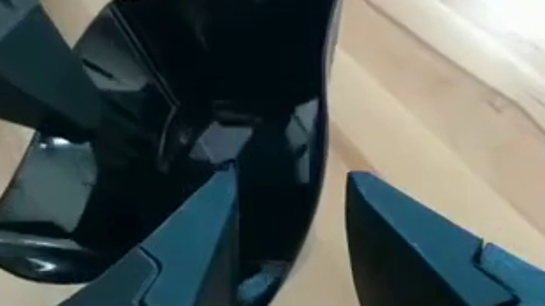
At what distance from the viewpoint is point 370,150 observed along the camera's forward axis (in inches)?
13.86

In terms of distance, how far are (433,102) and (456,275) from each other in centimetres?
31.2

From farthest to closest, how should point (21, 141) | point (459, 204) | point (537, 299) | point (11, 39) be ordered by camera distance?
point (21, 141) > point (459, 204) > point (11, 39) > point (537, 299)

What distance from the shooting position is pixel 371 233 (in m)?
0.093

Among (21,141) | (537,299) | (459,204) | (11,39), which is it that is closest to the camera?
(537,299)

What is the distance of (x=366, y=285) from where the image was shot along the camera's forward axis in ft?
0.320

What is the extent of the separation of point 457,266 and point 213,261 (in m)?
0.030

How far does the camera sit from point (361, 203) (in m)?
0.097

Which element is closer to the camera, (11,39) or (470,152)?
(11,39)

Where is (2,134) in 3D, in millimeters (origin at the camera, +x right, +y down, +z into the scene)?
(-187, -13, 389)

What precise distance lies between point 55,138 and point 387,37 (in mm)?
294

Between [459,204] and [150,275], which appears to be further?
[459,204]

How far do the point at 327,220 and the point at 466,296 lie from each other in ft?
0.859

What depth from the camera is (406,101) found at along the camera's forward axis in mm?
372

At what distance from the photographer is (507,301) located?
65 millimetres

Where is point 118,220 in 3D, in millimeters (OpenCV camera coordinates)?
(-41, 18, 154)

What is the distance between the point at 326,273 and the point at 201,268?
24.6 cm

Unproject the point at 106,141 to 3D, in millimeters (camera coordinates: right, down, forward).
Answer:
(-48, -4, 164)

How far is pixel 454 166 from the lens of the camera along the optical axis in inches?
13.36

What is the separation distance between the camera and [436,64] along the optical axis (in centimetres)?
38.8

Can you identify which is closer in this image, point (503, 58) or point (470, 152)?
point (470, 152)

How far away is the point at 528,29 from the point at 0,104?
36.1 cm

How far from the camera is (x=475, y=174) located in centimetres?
33.5
